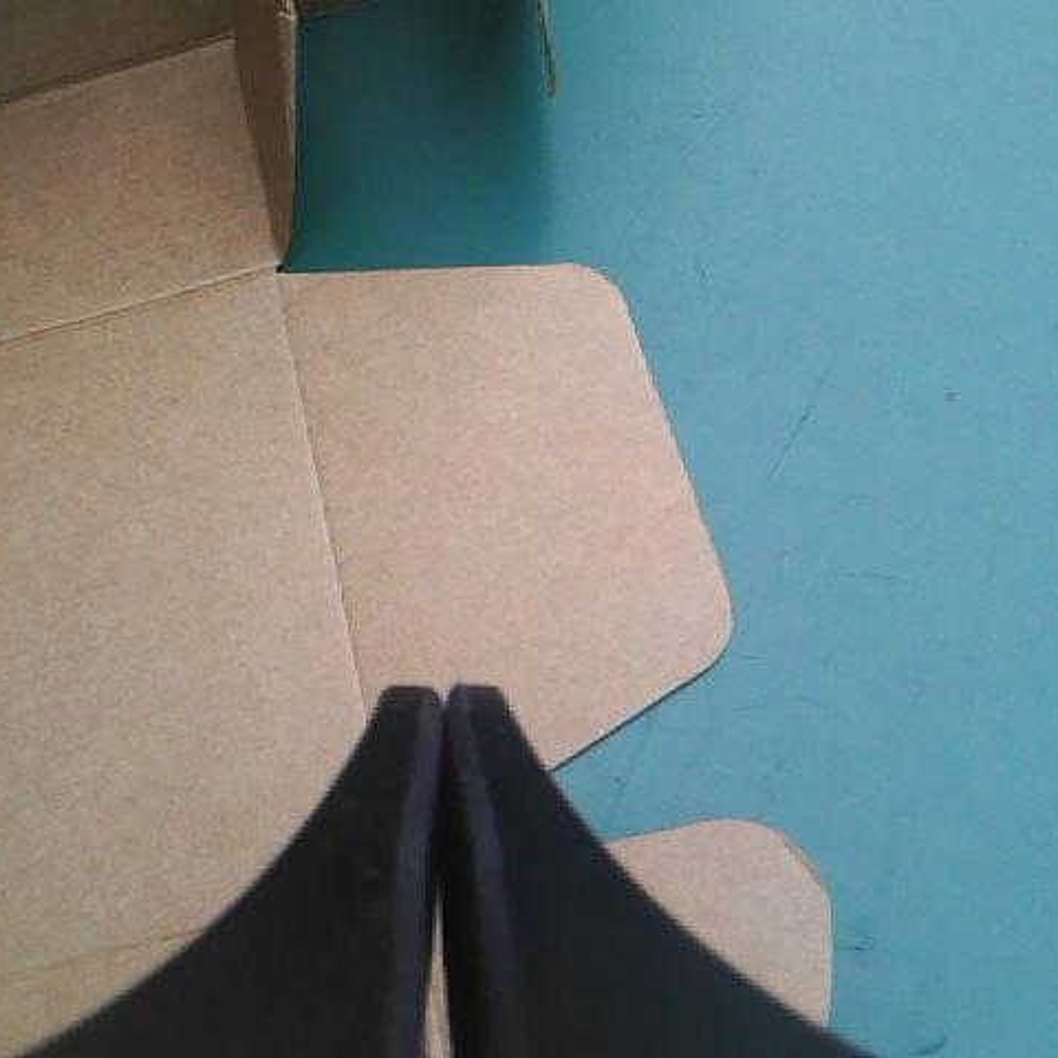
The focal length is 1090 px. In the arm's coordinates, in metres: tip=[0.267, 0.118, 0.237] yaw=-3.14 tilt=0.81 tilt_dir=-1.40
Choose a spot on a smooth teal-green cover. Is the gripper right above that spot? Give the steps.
Smooth teal-green cover: pixel (860, 210)
Where the gripper would land: (540, 880)
Gap right in the picture ≈ 0.096 m
Gap up in the picture ≈ 0.183 m
Picture right, in the arm's axes = (cos(yaw), sin(yaw)) = (cos(-3.14), sin(-3.14)) = (-1.000, -0.002)
Picture up, in the arm's axes = (-sin(yaw), cos(yaw)) = (0.002, -1.000)
Move = gap right × picture right + gap up × picture up = 0.096 × (-1.000, -0.002) + 0.183 × (0.002, -1.000) = (-0.096, -0.183) m
New position = tip + move = (0.267, 0.118) + (-0.096, -0.183) = (0.171, -0.065) m
Distance to move = √((-0.096)² + (-0.183)²) = 0.207 m
Lined up (within 0.02 m)? 0.207 ≥ 0.02, so no
